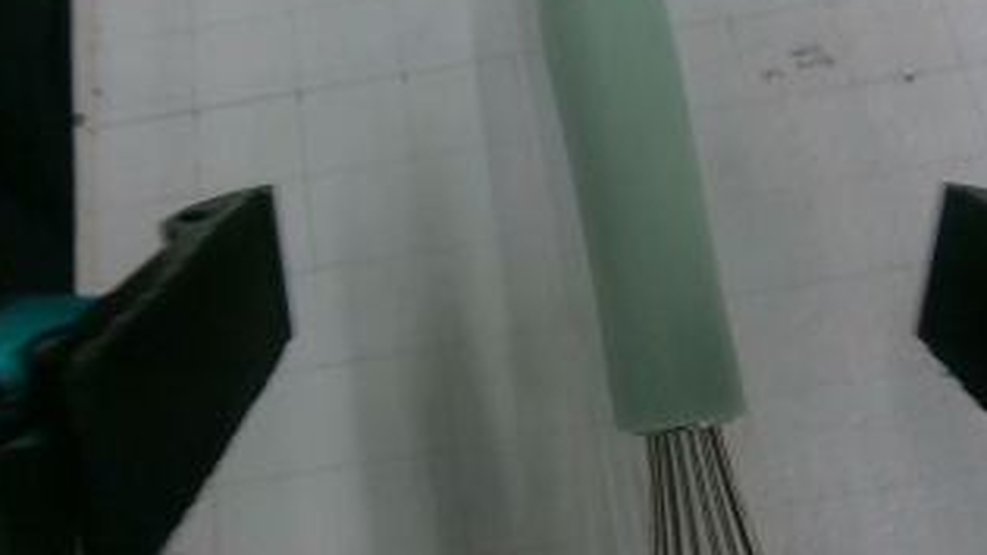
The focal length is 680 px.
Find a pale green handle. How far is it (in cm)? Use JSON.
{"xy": [675, 380], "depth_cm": 11.0}
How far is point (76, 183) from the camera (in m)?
0.15
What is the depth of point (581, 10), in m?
0.13
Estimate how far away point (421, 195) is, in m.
0.14
